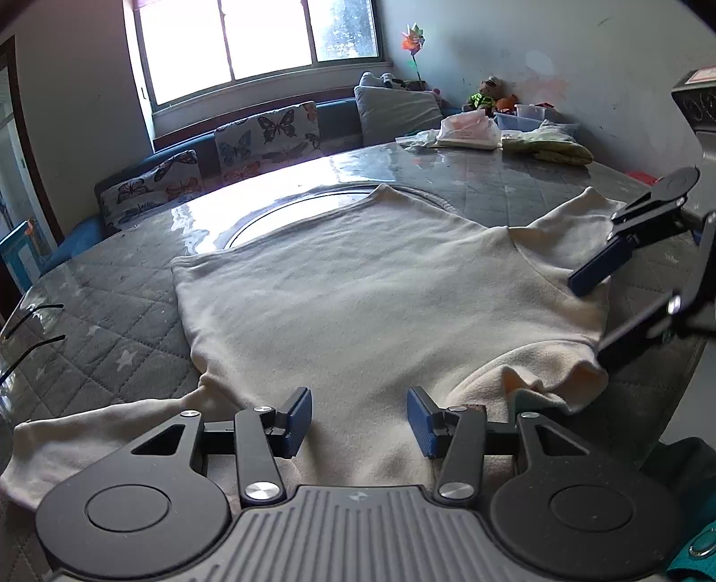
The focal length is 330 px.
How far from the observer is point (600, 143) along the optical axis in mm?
1243

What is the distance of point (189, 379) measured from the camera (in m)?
0.21

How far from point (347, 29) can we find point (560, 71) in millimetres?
1916

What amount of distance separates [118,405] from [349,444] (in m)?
0.16

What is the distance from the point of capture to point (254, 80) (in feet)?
6.53

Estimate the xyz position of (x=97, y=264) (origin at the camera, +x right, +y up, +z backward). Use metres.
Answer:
(-0.437, 0.083, -0.422)

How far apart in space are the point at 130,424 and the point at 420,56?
9.415 feet

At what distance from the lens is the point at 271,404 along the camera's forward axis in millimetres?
176

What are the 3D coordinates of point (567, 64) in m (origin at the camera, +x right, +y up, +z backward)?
(1.110, 1.345, -1.144)

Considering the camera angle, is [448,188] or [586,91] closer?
[448,188]

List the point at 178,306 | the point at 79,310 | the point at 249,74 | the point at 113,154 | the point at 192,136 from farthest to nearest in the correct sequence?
1. the point at 249,74
2. the point at 192,136
3. the point at 113,154
4. the point at 79,310
5. the point at 178,306

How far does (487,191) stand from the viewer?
0.40 m

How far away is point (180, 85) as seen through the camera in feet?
6.05

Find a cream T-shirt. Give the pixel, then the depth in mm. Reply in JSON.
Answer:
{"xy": [367, 295], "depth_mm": 246}

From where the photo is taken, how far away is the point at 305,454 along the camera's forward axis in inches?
5.89

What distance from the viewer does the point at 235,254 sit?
336 mm

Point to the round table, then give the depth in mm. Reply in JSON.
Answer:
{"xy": [112, 286], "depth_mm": 342}

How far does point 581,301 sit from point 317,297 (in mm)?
196
